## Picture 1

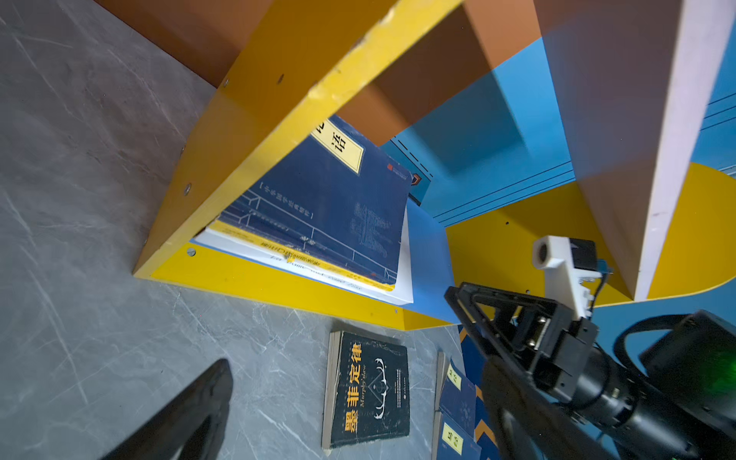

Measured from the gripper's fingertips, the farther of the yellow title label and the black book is the black book.
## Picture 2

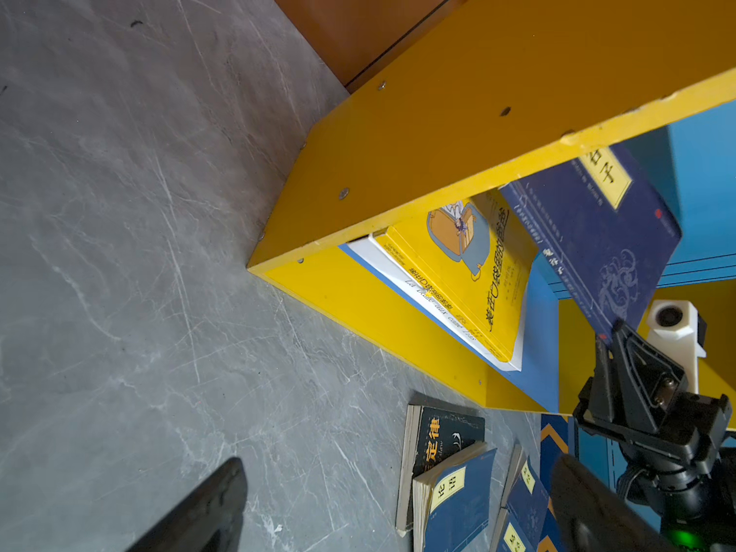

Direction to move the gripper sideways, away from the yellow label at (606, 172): left.
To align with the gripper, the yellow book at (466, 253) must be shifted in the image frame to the left.
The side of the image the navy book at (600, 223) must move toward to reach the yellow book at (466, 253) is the left.
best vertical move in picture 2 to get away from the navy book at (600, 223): down
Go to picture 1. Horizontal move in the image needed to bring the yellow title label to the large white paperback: left.
